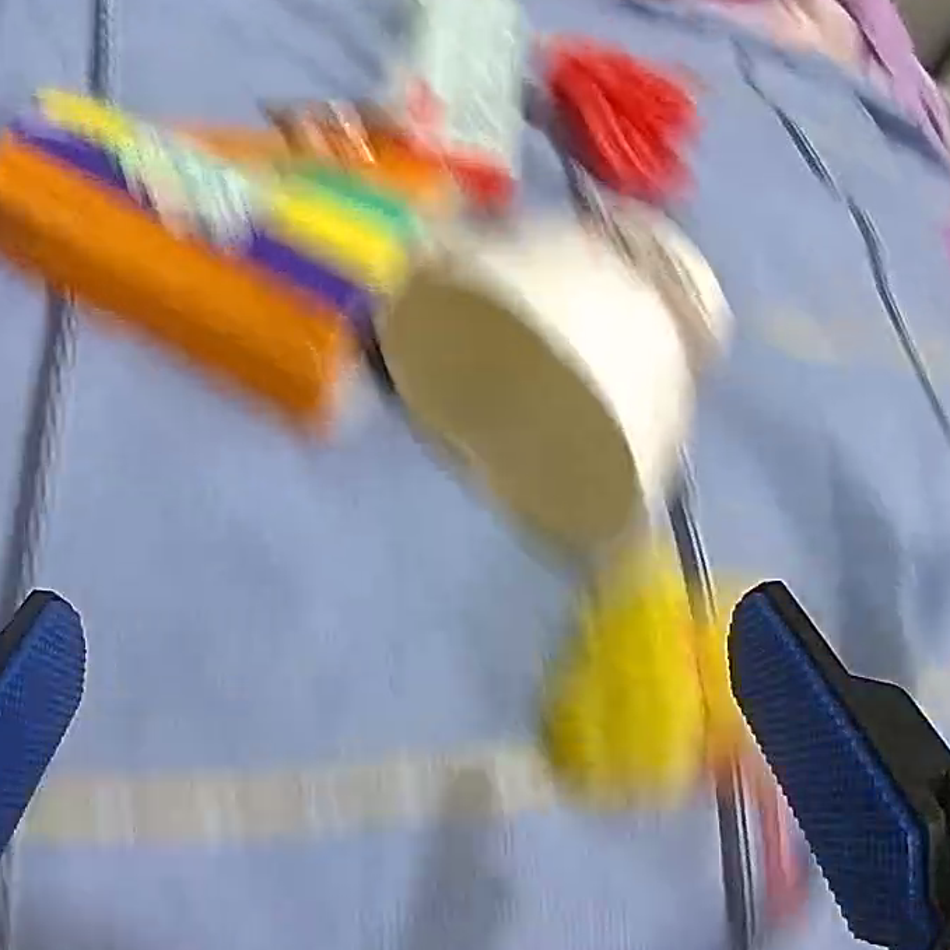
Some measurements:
[INFO] which nearer the orange box at 154,277 or the yellow wrapper at 623,697: yellow wrapper
[INFO] true distance the white cup at 547,377 to the orange box at 154,277 (millimetres): 89
[INFO] estimated depth of the white cup at 547,377 (millimetres): 184
[INFO] the red wrapper at 623,119 breadth (millimetres): 53
[INFO] the red wrapper at 623,119 distance to camera (millimetres): 283
